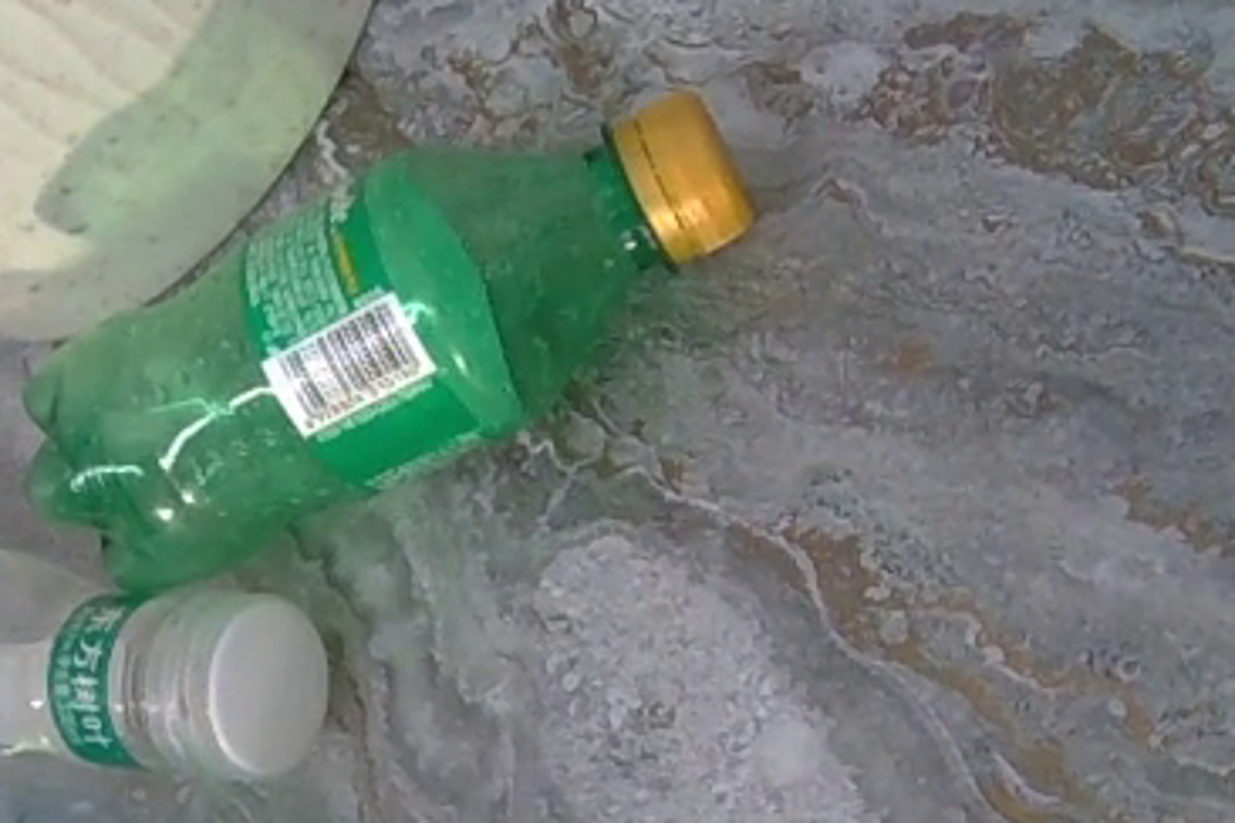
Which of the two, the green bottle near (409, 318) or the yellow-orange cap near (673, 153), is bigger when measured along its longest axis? the green bottle
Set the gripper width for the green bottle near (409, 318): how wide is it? roughly 5.6 cm
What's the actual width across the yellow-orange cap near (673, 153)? roughly 1.8 cm
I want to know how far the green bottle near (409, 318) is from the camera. roughly 24.6 cm
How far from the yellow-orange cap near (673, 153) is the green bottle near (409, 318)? roughly 5.7 cm
